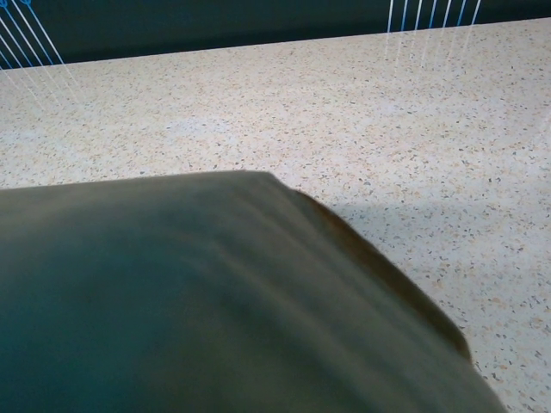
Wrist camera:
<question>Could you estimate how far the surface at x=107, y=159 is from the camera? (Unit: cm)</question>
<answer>About 34.0 cm.</answer>
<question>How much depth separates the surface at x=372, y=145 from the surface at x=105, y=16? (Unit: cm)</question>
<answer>Just about 17.2 cm.</answer>
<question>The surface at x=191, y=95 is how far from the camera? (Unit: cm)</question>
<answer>Its depth is about 40.3 cm.</answer>
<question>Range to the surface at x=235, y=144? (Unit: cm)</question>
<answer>Depth: 33.1 cm.</answer>
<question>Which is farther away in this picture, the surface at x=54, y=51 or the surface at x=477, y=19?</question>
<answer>I think the surface at x=54, y=51.</answer>
